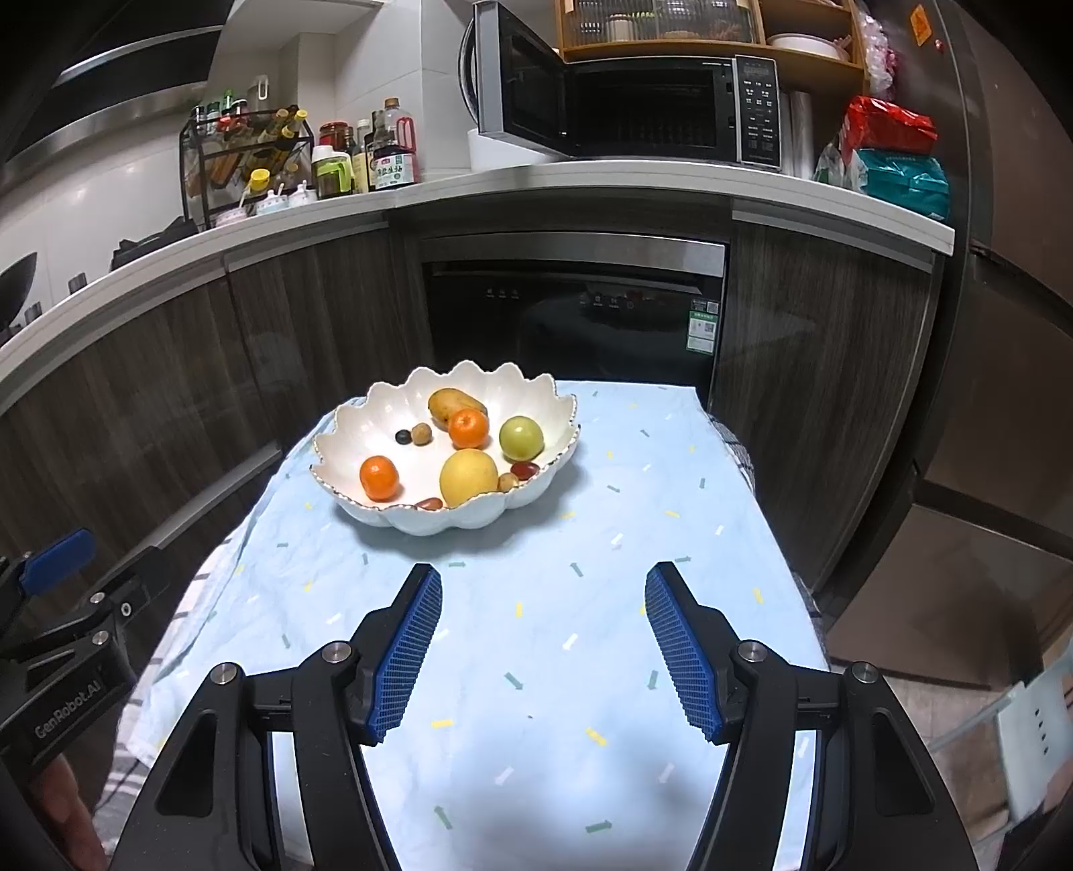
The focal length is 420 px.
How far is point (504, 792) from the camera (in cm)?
18.4
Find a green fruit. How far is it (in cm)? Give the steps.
Location: (520, 437)
Edges: (501, 447), (541, 430)
Size in pixels = √((541 - 501)² + (447 - 430)²) = 43 px
Actual size ≈ 4.6 cm
Distance = focal length × actual size / size in pixels = 420 × 4.6 / 43 = 44.9 cm
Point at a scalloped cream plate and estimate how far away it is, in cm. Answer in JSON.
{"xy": [367, 427], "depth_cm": 46.5}
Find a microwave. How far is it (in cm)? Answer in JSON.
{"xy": [564, 113], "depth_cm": 59.0}
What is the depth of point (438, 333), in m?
0.84
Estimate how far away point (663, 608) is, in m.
0.10
